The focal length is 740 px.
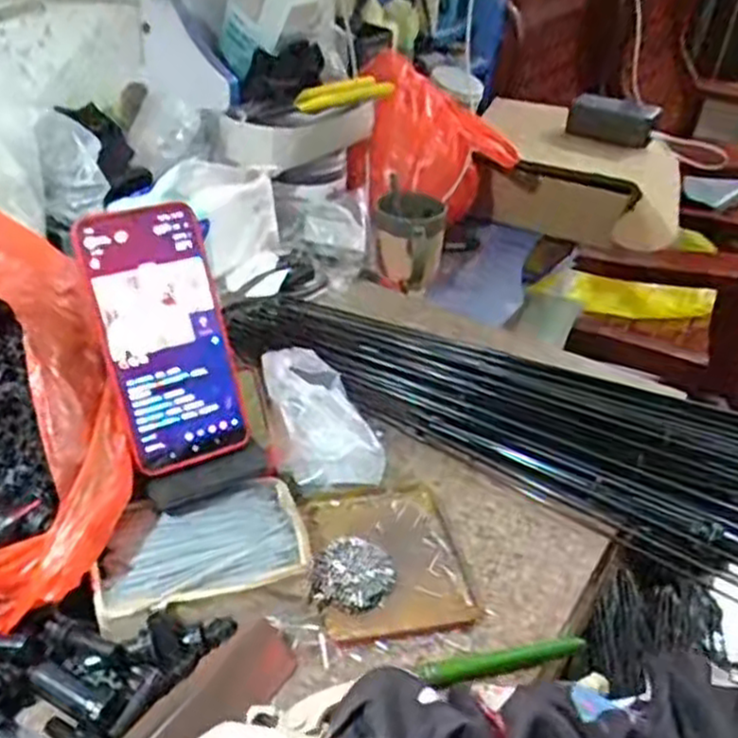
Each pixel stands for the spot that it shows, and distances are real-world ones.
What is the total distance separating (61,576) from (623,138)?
1.048 metres

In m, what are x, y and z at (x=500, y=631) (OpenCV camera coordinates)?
(0.081, 0.162, 0.461)

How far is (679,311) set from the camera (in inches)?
67.73

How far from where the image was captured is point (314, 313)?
71.6 cm

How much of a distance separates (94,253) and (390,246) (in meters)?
0.465

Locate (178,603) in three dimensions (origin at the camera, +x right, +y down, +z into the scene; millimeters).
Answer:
(-109, 134, 422)

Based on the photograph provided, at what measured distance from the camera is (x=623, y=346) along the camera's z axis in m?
1.578

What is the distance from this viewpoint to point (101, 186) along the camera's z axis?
0.696 metres

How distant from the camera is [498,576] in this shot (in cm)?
49.7

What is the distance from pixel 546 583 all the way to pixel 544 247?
72.7 cm

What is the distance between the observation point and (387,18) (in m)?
1.229

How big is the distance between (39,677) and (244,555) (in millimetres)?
131

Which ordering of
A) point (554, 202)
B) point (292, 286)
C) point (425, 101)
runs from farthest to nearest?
point (554, 202) → point (425, 101) → point (292, 286)

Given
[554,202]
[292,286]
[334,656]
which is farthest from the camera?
[554,202]

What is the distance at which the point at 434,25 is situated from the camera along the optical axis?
128.4 centimetres

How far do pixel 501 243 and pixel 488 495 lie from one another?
556mm

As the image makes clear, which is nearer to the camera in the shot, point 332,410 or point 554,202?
point 332,410

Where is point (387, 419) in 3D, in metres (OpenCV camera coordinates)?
(0.015, 0.042, 0.616)

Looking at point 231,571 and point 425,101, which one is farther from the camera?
point 425,101

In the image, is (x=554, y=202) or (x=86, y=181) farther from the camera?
(x=554, y=202)

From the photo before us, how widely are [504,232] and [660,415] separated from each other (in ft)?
1.677

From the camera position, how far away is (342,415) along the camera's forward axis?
0.529m

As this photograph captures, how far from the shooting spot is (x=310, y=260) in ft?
2.667
